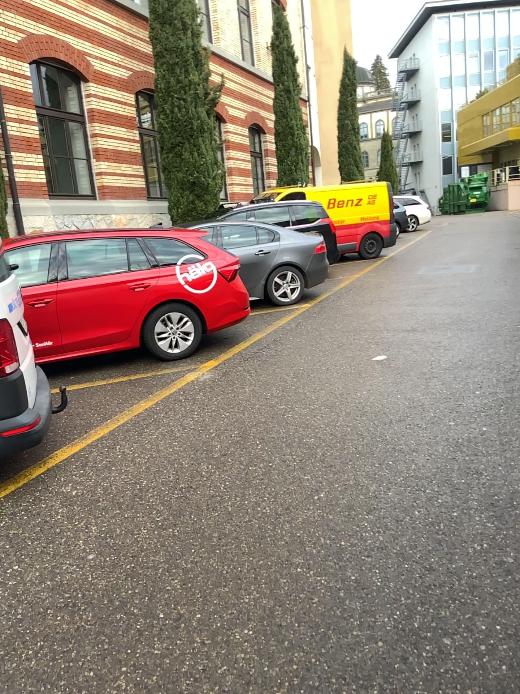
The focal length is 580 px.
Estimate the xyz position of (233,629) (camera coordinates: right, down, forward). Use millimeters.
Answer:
(-98, 1089, 2166)

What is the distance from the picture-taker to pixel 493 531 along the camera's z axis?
2641 mm

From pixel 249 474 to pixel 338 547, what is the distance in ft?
2.99

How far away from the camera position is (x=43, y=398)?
11.7 feet

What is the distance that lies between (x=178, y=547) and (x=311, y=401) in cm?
203

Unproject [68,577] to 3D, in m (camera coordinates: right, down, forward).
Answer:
(-0.85, 1.06, 2.56)

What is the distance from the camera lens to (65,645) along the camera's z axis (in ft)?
7.07

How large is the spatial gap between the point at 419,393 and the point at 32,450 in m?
2.86

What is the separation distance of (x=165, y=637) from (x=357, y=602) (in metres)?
0.75

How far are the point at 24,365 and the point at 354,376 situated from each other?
2722 millimetres

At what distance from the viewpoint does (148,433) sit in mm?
4098

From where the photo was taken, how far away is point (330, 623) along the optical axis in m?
2.15

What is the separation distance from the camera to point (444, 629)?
6.83 ft

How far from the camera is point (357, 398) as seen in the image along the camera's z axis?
4.52 metres

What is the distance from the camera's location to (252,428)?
4.09 meters

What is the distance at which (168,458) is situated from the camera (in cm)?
370

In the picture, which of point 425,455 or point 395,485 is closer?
point 395,485

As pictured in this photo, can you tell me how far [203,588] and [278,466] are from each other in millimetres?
1161

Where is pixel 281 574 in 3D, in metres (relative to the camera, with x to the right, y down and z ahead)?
(0.10, 1.00, 2.45)
